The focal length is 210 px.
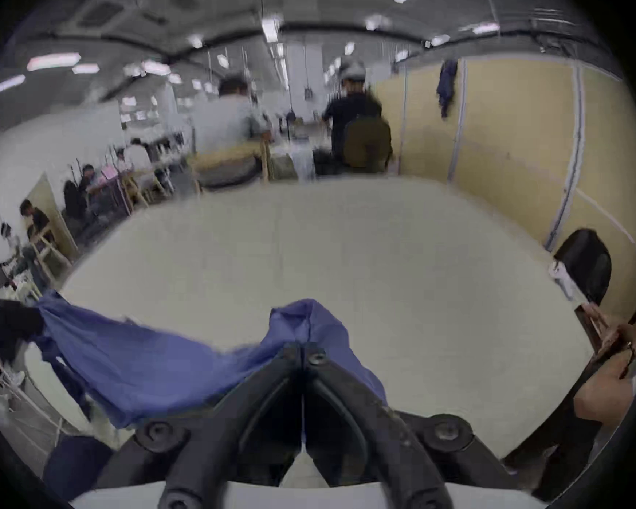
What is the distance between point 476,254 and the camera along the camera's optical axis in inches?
19.40

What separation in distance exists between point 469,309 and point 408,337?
0.165m

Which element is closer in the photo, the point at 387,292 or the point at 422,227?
the point at 387,292

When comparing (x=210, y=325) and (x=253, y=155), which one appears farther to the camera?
(x=253, y=155)

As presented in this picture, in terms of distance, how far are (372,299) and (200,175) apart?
1.289 meters

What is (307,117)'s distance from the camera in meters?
5.272

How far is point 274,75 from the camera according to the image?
4.661 m

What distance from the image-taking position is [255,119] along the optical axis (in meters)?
1.120

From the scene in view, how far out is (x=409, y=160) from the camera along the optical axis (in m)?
1.996

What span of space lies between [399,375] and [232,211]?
0.796m

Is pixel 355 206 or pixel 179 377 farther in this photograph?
pixel 355 206

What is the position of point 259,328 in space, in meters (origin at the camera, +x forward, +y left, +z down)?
(0.357, 0.108, 0.138)

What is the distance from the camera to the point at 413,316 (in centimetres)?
35.9

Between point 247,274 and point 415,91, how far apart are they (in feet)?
7.827

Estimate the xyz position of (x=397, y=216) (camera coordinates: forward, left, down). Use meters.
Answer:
(0.680, -0.279, -0.130)

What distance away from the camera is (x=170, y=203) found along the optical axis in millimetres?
995

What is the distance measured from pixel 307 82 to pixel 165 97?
15.894 ft

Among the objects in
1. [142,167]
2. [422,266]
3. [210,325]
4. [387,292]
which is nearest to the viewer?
[210,325]

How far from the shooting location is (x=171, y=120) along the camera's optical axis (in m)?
4.844

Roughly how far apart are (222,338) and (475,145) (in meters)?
1.757

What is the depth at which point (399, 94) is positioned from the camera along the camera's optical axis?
1858 millimetres

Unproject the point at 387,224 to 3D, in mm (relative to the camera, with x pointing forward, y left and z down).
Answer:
(638, -225, -96)

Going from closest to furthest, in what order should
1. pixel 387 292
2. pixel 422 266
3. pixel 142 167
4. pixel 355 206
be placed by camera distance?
pixel 387 292, pixel 422 266, pixel 355 206, pixel 142 167
